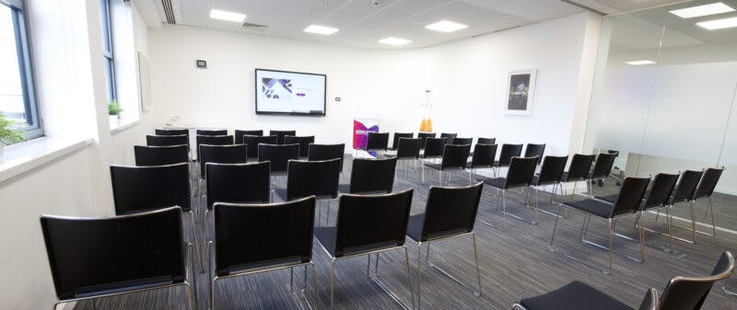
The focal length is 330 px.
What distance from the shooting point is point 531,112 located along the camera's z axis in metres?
6.33

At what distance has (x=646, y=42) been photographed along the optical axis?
5.20 m

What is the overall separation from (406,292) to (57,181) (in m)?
2.49

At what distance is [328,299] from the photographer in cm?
244

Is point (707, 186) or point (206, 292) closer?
point (206, 292)

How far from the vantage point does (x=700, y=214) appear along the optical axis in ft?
16.0

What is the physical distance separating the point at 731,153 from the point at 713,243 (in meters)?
1.32

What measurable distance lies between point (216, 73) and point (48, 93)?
553 cm

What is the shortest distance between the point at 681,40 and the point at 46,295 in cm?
749

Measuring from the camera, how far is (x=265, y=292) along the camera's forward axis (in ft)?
8.23

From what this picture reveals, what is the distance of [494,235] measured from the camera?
382cm

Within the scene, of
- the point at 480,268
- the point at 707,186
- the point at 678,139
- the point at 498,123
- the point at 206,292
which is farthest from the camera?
the point at 498,123

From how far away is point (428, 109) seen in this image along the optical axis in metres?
9.05

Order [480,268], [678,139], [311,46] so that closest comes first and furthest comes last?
[480,268] → [678,139] → [311,46]

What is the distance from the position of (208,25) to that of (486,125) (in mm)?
6538

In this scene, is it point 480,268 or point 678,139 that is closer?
point 480,268

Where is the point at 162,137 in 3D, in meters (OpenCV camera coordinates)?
(-2.66, -0.23, 4.29)

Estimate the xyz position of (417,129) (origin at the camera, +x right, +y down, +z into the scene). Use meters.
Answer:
(1.41, -0.74, 9.49)

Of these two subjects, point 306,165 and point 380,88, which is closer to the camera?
point 306,165

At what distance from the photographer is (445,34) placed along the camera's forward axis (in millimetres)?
7340

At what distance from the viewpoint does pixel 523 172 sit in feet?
13.7

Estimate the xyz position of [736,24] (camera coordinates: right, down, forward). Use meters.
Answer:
(4.80, -1.71, 4.33)

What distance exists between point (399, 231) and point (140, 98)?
216 inches
